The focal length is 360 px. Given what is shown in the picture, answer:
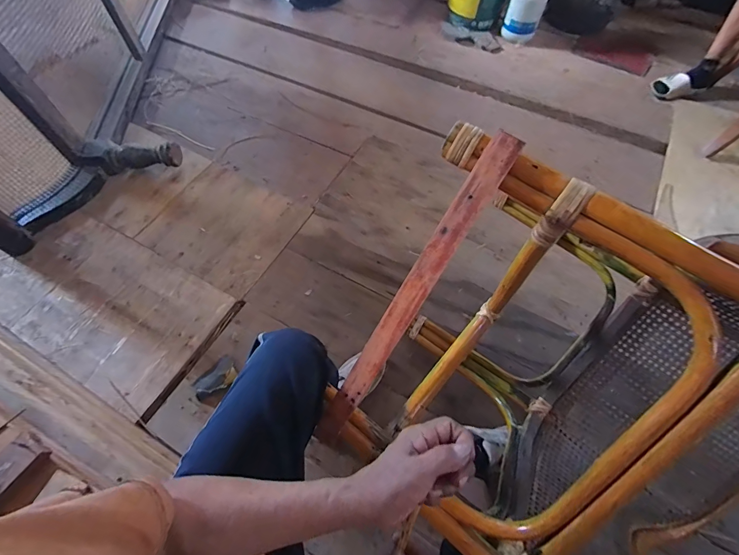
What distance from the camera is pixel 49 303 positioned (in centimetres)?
105.0

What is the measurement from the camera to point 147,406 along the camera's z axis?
918mm

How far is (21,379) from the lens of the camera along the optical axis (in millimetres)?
778

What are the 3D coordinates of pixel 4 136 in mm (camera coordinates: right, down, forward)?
(-1128, -436, 1113)

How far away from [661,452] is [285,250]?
984mm

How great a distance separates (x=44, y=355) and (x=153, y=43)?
142.5 centimetres

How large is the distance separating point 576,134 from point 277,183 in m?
1.145

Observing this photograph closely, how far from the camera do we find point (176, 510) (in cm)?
32.5

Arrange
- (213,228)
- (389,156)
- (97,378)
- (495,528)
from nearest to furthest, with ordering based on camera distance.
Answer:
(495,528) < (97,378) < (213,228) < (389,156)

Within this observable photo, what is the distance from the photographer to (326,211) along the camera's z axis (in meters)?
1.225

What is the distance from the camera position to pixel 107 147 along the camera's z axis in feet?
3.995

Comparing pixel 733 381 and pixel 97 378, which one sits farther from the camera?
pixel 97 378

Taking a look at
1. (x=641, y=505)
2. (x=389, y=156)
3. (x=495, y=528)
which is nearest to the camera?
(x=495, y=528)

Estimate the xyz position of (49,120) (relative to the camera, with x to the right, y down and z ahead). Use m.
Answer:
(-0.964, -0.470, 1.086)

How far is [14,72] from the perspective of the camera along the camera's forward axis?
99.1cm

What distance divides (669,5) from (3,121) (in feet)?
9.375

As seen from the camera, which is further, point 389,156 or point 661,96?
point 661,96

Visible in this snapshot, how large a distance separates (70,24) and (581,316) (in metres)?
2.270

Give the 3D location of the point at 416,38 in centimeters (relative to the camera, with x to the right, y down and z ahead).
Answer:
(22.1, -111.7, 171.0)

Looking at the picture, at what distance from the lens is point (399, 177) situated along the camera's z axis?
1273 mm

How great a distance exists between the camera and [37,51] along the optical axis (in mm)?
1496

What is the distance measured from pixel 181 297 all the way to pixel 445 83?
134.5cm

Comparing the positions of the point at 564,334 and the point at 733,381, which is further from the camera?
the point at 564,334
